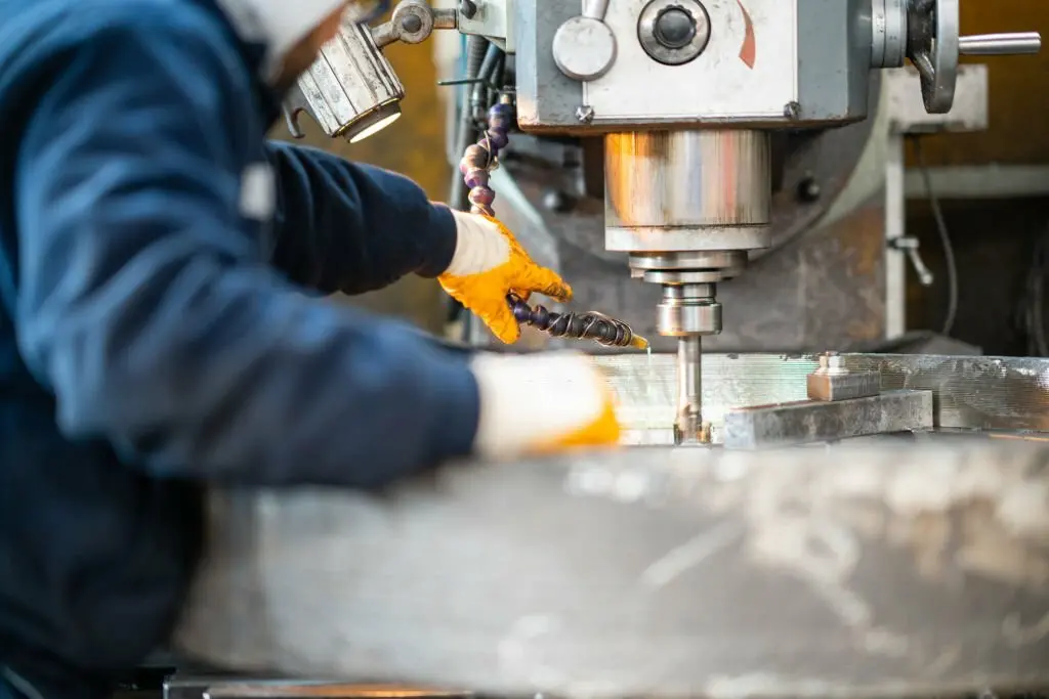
Query: The brushed steel cylinder at (688, 189): less than 500 centimeters from camera? Return a boolean.
Result: true
Query: Okay, the yellow and white work glove at (542, 404) versus the metal workpiece at (827, 421): which one's closer to the camera? Tell me briefly.
Result: The yellow and white work glove.
Query: Depth reading at the cable at (943, 238)? No need to be exact. Answer in a sentence.
Result: I'd say 325 centimeters.
